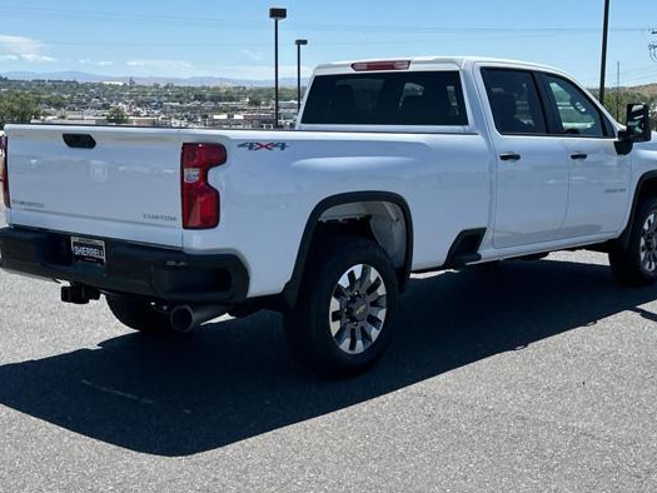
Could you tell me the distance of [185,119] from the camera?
6399 mm

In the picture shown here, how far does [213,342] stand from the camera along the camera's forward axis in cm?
663

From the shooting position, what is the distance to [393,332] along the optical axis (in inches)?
249

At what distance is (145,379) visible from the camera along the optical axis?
18.6 feet

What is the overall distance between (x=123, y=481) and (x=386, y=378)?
209 centimetres

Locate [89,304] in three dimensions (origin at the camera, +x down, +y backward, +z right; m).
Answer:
(0.51, -7.77, -2.08)

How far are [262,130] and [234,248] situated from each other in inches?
33.6

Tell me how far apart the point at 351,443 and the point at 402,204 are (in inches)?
72.0

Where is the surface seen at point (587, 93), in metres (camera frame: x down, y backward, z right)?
(-1.37, -7.80, 2.31)

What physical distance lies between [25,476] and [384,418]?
1892 millimetres

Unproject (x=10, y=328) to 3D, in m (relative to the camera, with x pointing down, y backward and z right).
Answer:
(0.63, -6.91, -2.45)

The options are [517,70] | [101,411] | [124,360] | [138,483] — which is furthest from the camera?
[517,70]

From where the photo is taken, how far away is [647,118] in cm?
789

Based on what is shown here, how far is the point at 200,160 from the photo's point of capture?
185 inches

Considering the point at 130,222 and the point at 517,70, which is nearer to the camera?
the point at 130,222

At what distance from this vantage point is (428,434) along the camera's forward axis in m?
4.68

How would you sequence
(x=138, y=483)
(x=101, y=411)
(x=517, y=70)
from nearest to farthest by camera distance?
(x=138, y=483)
(x=101, y=411)
(x=517, y=70)

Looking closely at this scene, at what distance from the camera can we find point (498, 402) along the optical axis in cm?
519

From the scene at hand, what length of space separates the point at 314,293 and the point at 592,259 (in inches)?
234

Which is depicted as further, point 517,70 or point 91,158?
point 517,70

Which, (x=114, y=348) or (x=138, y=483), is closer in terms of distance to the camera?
(x=138, y=483)

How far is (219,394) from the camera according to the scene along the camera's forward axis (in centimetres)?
538

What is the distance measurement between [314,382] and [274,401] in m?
0.44
